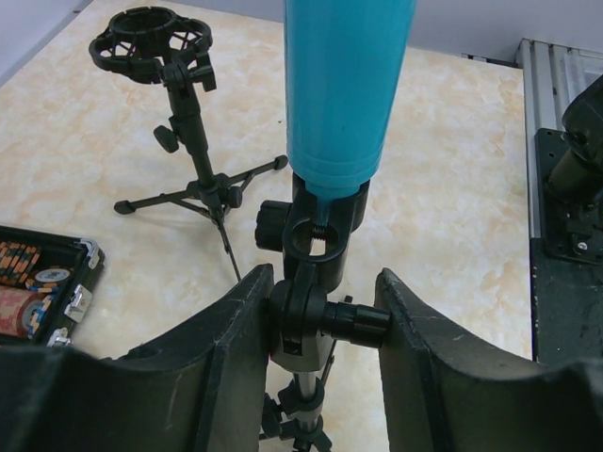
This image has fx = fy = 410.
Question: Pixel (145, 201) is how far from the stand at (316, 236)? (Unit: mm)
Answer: 344 mm.

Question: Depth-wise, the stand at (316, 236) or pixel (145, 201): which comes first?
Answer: The stand at (316, 236).

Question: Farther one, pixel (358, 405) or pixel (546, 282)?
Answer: Pixel (546, 282).

